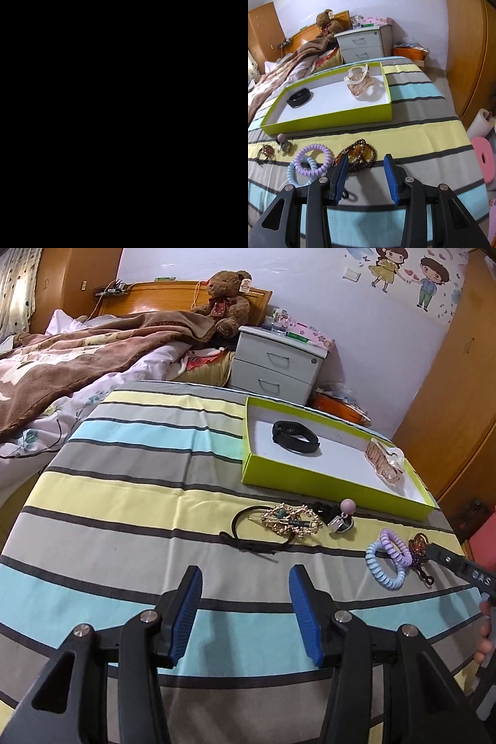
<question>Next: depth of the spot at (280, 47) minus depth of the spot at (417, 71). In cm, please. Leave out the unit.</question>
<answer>100.2</answer>
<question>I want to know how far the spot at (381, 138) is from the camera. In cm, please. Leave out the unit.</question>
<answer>15.1</answer>
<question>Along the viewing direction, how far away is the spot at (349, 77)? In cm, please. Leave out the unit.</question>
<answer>19.5</answer>
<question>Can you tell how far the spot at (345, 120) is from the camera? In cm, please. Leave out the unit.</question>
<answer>16.3</answer>
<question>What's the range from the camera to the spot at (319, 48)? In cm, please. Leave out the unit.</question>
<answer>85.2</answer>
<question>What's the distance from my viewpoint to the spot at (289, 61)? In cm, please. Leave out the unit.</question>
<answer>82.1</answer>
